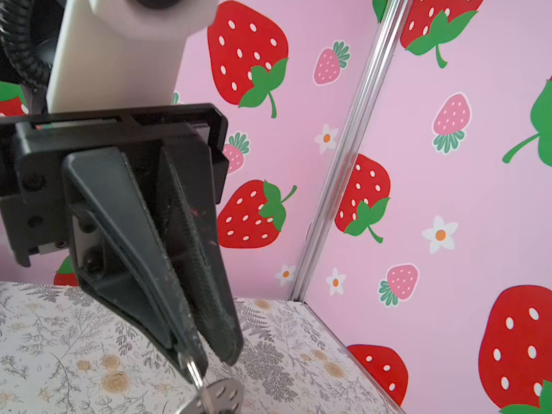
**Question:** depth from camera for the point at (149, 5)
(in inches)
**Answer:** 4.0 inches.

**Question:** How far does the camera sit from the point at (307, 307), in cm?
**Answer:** 88.5 centimeters.

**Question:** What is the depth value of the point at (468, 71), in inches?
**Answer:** 27.0 inches.

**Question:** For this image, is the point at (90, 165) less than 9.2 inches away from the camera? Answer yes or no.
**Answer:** Yes.

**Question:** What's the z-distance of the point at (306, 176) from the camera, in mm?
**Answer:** 865 millimeters.

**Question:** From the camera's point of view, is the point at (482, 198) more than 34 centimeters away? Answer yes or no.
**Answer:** Yes.

